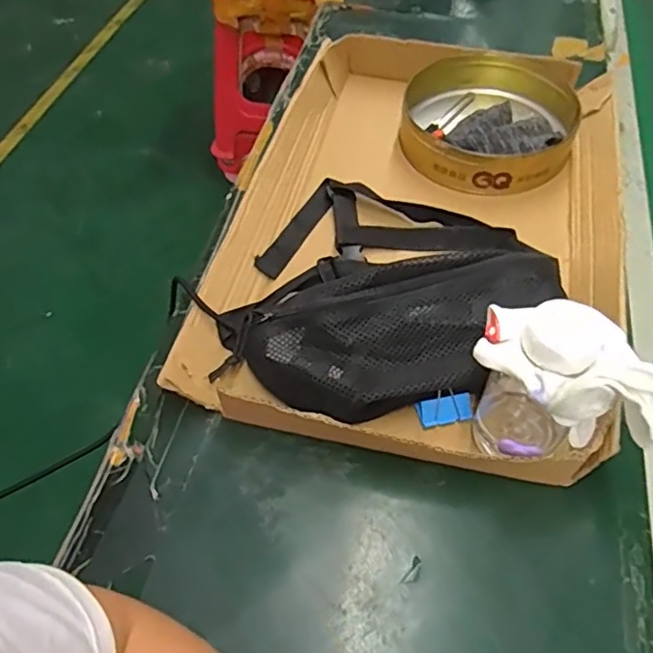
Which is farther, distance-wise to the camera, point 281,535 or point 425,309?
point 425,309

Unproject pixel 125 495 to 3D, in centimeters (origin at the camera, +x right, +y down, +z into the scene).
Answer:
(-15.2, 12.7, 45.0)

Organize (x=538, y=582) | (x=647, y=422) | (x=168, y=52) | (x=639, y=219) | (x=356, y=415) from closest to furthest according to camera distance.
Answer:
(x=647, y=422) → (x=538, y=582) → (x=356, y=415) → (x=639, y=219) → (x=168, y=52)

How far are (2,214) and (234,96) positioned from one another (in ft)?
2.221

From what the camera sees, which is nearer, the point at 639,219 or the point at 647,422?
the point at 647,422

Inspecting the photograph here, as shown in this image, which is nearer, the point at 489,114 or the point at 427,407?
the point at 427,407

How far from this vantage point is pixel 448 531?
428 millimetres

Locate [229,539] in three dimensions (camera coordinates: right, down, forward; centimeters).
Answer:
(-7.0, 15.3, 42.9)

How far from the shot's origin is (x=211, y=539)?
0.429 metres

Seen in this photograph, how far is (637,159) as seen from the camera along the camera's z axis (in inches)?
26.34

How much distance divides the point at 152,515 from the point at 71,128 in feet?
5.398

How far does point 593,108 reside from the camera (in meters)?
0.674

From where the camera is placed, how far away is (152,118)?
1.835m

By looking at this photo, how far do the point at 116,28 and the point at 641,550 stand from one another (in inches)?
88.30

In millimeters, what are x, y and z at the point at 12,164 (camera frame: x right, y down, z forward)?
(-871, -448, 1655)

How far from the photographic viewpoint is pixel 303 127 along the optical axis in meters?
0.682

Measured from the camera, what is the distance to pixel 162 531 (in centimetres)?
43.2

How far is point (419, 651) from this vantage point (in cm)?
38.4

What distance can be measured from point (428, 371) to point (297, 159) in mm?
311

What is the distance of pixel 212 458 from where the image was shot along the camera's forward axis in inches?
18.33

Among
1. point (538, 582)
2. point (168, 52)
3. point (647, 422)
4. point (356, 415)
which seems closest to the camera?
point (647, 422)

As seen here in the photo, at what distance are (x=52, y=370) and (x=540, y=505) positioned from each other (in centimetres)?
122.8

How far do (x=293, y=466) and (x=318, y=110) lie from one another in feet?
1.441
